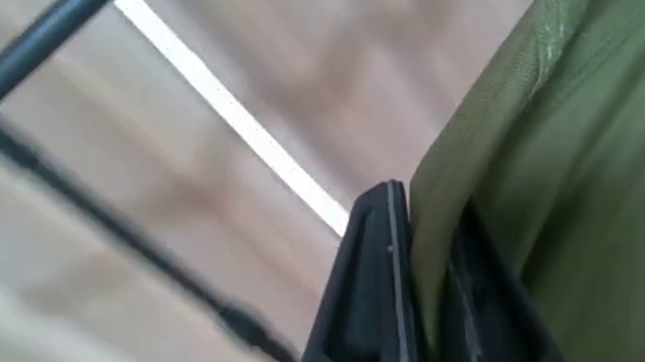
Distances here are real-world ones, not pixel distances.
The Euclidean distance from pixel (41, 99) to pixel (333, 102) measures 325 mm.
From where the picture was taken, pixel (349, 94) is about 690 mm away.
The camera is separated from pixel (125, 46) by 608 mm.
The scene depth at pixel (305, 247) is 786 mm.
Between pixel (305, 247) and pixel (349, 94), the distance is 236 mm.
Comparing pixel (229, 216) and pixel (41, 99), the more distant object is pixel (229, 216).
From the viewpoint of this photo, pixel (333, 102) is 690 mm away.
